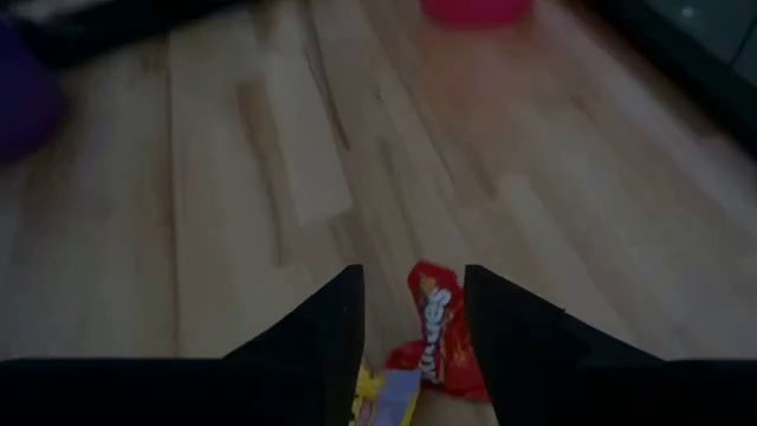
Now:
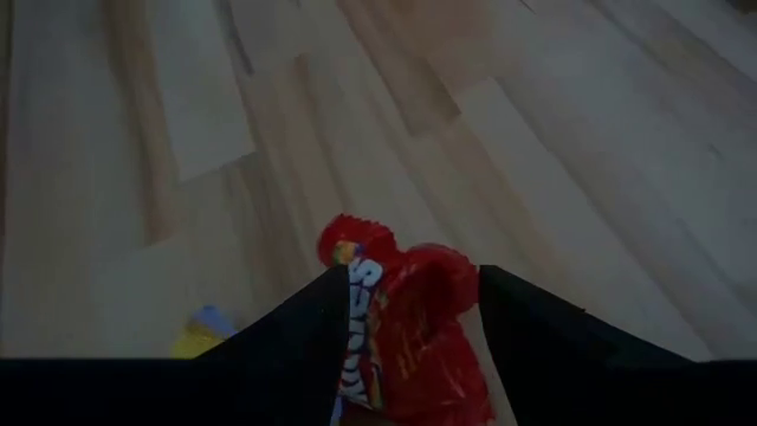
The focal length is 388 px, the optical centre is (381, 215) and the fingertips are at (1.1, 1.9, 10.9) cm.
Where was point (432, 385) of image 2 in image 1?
[471, 372]
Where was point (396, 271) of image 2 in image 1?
[458, 298]
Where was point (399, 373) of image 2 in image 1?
[453, 361]
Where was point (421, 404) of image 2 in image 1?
[465, 383]
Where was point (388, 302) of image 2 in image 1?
[453, 317]
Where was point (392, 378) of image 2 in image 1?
[450, 363]
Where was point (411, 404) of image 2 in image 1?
[459, 382]
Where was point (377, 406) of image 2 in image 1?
[442, 380]
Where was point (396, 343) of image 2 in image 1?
[453, 342]
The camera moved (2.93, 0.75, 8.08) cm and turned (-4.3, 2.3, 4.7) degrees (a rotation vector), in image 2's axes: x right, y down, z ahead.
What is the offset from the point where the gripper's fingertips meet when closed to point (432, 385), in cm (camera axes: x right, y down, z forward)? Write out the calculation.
Same point in image 1: (471, 372)
Lens distortion: small
With the camera's turn undone = (471, 372) rotated by (4.3, -2.3, -4.7) degrees = (464, 331)
Disparity in y = 331 − 385 = -54 px
Pixels from centre = 331 − 215 = 116 px
Depth = (focal length × move down − pixels from centre × move ahead) / disparity = (388 × 0.75 − 116 × 8.08) / (-54) = (291 − 937.28) / (-54) = -646.28 / (-54) = 12.0 cm
Right of the camera = (x − centre x) × depth / focal length = (432 − 381) × 12.0 / 388 = 1.6 cm
Down from the camera = (y − centre y) × depth / focal length = (385 − 215) × 12.0 / 388 = 5.3 cm
From the fingertips = (right, down, depth) − fingertips = (1.6, 5.3, 12.0) − (1.1, 1.9, 10.9) = (0.5, 3.4, 1.1) cm
Between the fingers? no
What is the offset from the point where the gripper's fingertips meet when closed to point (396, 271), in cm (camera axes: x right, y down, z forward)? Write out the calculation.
Same point in image 1: (458, 298)
Lens distortion: small
With the camera's turn undone = (458, 298) rotated by (4.3, -2.3, -4.7) degrees = (446, 262)
Disparity in x = 446 − 396 = 50 px
Pixels from centre = 446 − 381 = 65 px
Depth = (focal length × move right − pixels from centre × move ahead) / disparity = (388 × 2.93 − 65 × 8.08) / 50 = (1136.84 − 525.2) / 50 = 611.64 / 50 = 12.2 cm
Right of the camera = (x − centre x) × depth / focal length = (396 − 381) × 12.2 / 388 = 0.5 cm
Down from the camera = (y − centre y) × depth / focal length = (271 − 215) × 12.2 / 388 = 1.8 cm
From the fingertips = (right, down, depth) − fingertips = (0.5, 1.8, 12.2) − (1.1, 1.9, 10.9) = (-0.6, -0.1, 1.3) cm
Between the fingers? maybe
